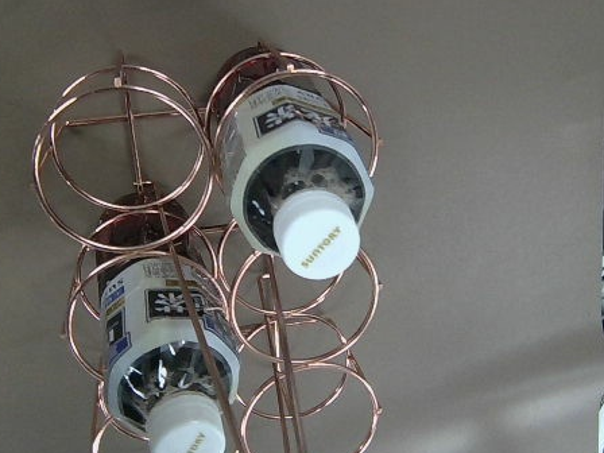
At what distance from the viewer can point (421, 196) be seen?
18.93 inches

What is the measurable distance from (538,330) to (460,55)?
0.262 m

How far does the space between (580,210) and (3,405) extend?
0.477 metres

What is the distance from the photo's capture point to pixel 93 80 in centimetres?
39.0

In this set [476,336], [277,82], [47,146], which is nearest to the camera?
[277,82]

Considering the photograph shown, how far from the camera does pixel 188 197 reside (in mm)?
436

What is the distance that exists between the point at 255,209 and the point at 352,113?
0.166 meters

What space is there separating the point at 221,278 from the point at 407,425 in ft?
0.778

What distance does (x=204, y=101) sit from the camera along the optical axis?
412mm

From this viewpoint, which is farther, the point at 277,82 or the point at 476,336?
the point at 476,336

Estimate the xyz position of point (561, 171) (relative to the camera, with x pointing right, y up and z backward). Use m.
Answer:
(0.205, 0.043, -0.502)

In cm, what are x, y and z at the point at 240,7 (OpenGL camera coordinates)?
(-3.9, 14.0, -39.3)

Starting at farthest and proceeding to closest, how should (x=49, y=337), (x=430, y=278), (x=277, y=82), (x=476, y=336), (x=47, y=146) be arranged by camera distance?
1. (x=476, y=336)
2. (x=430, y=278)
3. (x=49, y=337)
4. (x=47, y=146)
5. (x=277, y=82)

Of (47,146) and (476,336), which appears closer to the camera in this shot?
(47,146)

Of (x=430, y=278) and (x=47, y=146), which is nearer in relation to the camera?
(x=47, y=146)

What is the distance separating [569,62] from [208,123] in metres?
0.271

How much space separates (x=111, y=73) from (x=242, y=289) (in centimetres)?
18.4

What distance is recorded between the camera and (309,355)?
1.692ft

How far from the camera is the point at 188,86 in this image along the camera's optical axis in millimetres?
406

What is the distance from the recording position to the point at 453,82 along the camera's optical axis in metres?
0.449

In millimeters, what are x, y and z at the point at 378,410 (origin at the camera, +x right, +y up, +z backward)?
(65, -157, -547)

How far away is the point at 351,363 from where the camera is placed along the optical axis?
0.527 metres

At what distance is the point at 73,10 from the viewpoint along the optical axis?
37.1 cm
